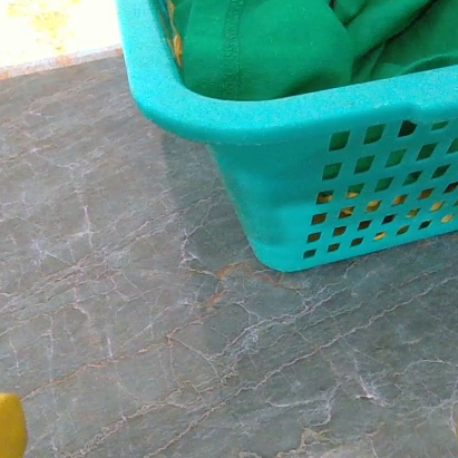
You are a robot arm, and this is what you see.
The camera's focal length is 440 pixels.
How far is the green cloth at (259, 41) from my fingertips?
My estimate: 12 cm.
